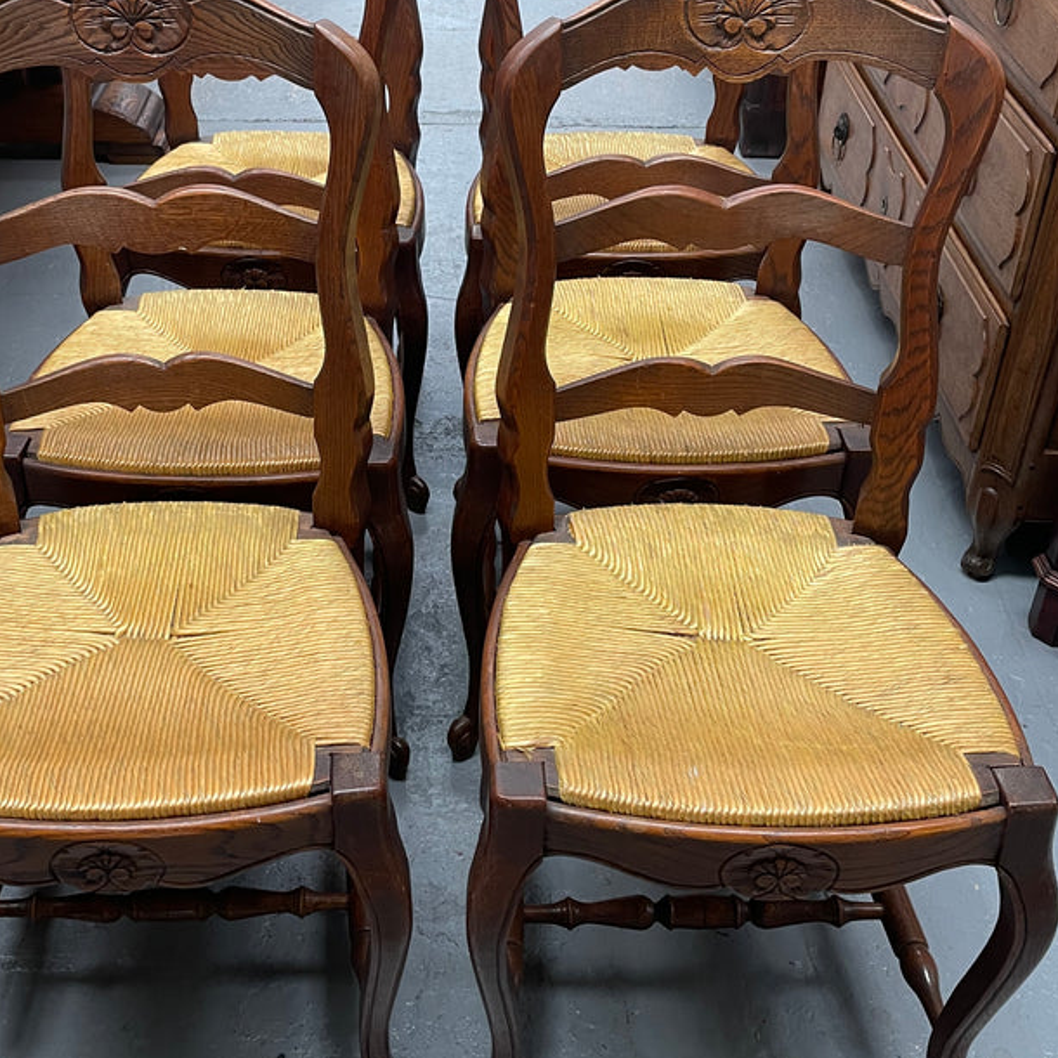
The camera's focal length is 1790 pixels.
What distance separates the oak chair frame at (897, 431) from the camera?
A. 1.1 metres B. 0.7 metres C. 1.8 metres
C
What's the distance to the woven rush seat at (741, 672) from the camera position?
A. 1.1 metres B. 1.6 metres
B
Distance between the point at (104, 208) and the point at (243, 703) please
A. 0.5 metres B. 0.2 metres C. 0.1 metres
A
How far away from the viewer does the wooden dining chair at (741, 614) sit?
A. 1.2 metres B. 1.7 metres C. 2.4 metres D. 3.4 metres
B
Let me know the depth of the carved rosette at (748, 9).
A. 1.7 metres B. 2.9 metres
A
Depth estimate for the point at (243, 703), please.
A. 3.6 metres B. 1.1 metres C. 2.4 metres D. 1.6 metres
D
